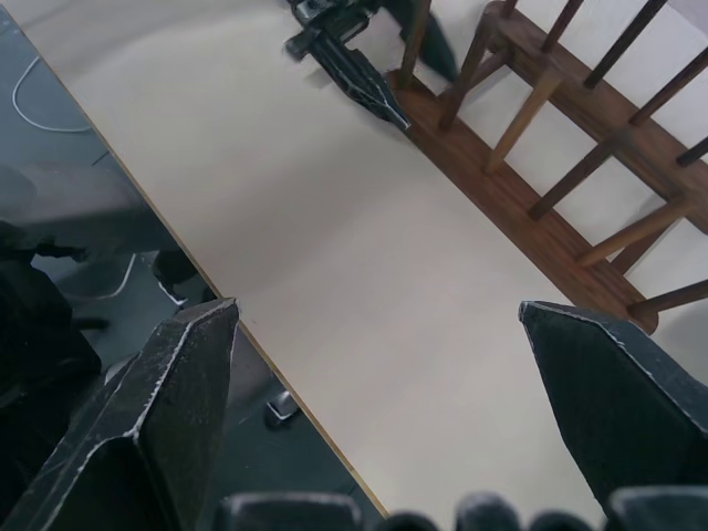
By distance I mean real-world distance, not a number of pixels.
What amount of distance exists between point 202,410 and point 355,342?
0.172 meters

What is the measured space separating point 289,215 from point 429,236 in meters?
0.087

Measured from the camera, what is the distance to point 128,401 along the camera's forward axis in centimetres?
6.1

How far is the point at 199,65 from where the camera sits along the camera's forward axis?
0.294m

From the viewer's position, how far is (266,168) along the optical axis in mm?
274

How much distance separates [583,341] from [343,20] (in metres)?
0.256

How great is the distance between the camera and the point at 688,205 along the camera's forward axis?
216 mm

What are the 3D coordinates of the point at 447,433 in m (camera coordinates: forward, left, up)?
(0.234, -0.055, -0.090)

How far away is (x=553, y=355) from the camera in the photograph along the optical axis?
90mm

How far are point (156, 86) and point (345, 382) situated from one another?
8.90 inches

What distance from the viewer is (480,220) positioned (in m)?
0.278

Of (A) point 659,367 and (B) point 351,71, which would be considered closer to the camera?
(A) point 659,367

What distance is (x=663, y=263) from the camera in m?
0.275

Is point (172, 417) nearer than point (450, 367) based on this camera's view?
Yes

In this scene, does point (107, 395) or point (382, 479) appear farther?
point (382, 479)

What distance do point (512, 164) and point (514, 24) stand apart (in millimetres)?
86

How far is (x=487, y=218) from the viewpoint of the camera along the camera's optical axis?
0.279 m

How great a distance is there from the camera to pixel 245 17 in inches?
12.15

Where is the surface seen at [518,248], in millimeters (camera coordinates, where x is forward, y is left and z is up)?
(274, -108, 11)

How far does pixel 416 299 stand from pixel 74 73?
26.6 cm

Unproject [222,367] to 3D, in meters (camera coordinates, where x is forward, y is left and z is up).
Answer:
(0.089, 0.025, -0.021)
